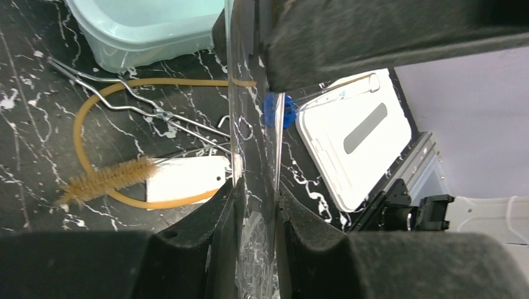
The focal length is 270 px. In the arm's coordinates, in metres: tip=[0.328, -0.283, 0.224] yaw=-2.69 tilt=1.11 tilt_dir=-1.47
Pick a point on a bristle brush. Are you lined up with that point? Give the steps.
Bristle brush: pixel (120, 175)
Going straight down, the gripper lands at: (159, 184)
Error right in the picture ≈ -0.044 m
Error up in the picture ≈ 0.008 m
Picture right, in the arm's axes = (cos(yaw), sin(yaw)) = (cos(-2.69), sin(-2.69)) = (-0.900, -0.436)
Picture up, in the arm's axes = (-sin(yaw), cos(yaw)) = (0.436, -0.900)
Move = error right × picture right + error up × picture up = -0.044 × (-0.900, -0.436) + 0.008 × (0.436, -0.900) = (0.043, 0.012) m
Goal = tip + move = (0.328, -0.283) + (0.043, 0.012) = (0.371, -0.271) m
Length of the move = √(0.043² + 0.012²) = 0.045 m
Lined up (within 0.02 m)? 0.045 ≥ 0.02, so no
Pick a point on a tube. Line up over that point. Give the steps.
Tube: pixel (256, 105)
Going straight down, the gripper lands at: (159, 184)
Error right in the picture ≈ -0.035 m (measured parallel to the ground, though from here the point appears right of the landing spot)
Error up in the picture ≈ 0.027 m
Picture right, in the arm's axes = (cos(yaw), sin(yaw)) = (cos(-2.69), sin(-2.69)) = (-0.900, -0.436)
Picture up, in the arm's axes = (-sin(yaw), cos(yaw)) = (0.436, -0.900)
Move = error right × picture right + error up × picture up = -0.035 × (-0.900, -0.436) + 0.027 × (0.436, -0.900) = (0.043, -0.009) m
Goal = tip + move = (0.328, -0.283) + (0.043, -0.009) = (0.371, -0.292) m
Length of the move = √(0.043² + (-0.009)²) = 0.044 m
Lined up before moving (within 0.02 m)? 0.044 ≥ 0.02, so no
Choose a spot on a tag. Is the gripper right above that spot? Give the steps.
Tag: pixel (188, 177)
Going straight down, the gripper lands at: (159, 184)
Error right in the picture ≈ 0.033 m
Error up in the picture ≈ 0.009 m
Picture right, in the arm's axes = (cos(yaw), sin(yaw)) = (cos(-2.69), sin(-2.69)) = (-0.900, -0.436)
Picture up, in the arm's axes = (-sin(yaw), cos(yaw)) = (0.436, -0.900)
Move = error right × picture right + error up × picture up = 0.033 × (-0.900, -0.436) + 0.009 × (0.436, -0.900) = (-0.026, -0.022) m
Goal = tip + move = (0.328, -0.283) + (-0.026, -0.022) = (0.302, -0.305) m
Length of the move = √((-0.026)² + (-0.022)²) = 0.034 m
Lined up (within 0.02 m)? 0.034 ≥ 0.02, so no
